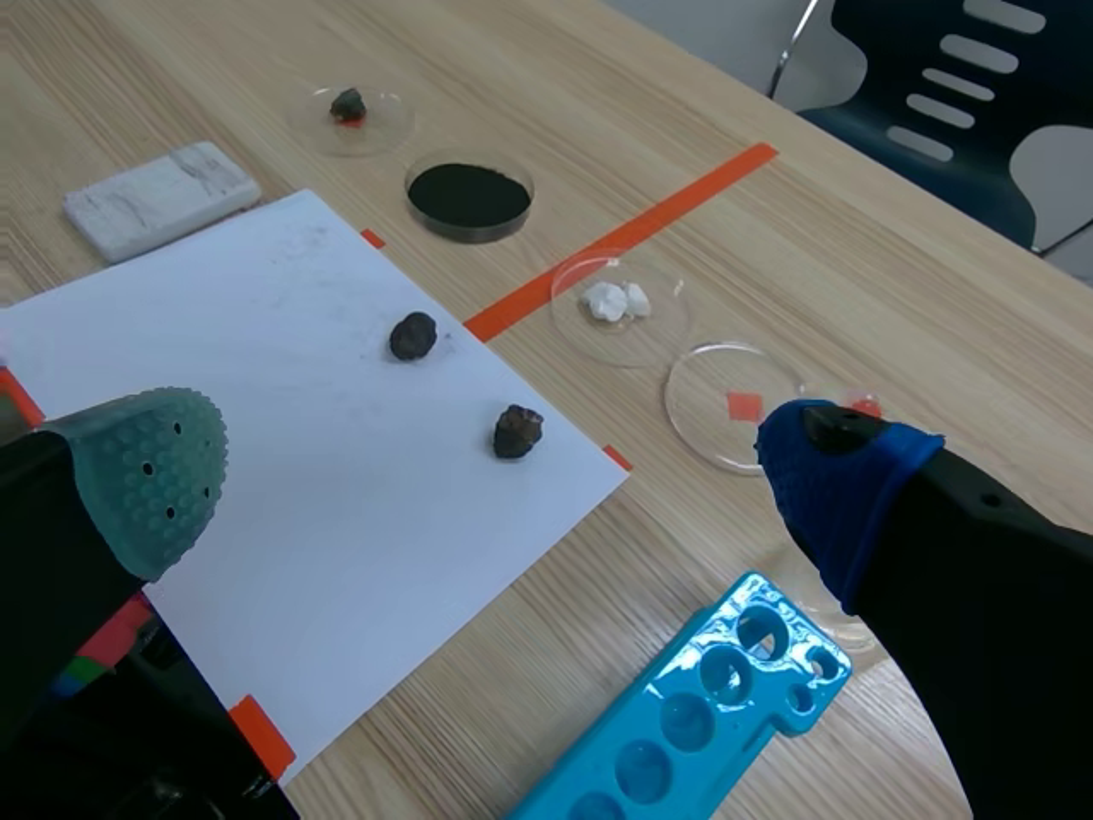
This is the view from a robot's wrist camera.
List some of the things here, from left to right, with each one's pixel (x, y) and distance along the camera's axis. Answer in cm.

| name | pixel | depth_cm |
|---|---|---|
| dark rock | [349, 106] | 49.1 |
| clear petri dish | [388, 120] | 50.6 |
| white paper sheet | [390, 475] | 34.0 |
| dark rock | [414, 337] | 37.4 |
| black powder | [455, 195] | 46.2 |
| clear petri dish | [456, 193] | 46.3 |
| dark rock | [518, 429] | 34.3 |
| white cotton piece | [607, 301] | 41.0 |
| white cotton piece | [637, 304] | 41.7 |
| clear petri dish | [654, 340] | 41.4 |
| clear petri dish | [718, 395] | 39.7 |
| blue tube rack | [747, 668] | 23.6 |
| clear petri dish | [791, 571] | 33.8 |
| black chair | [948, 93] | 103.8 |

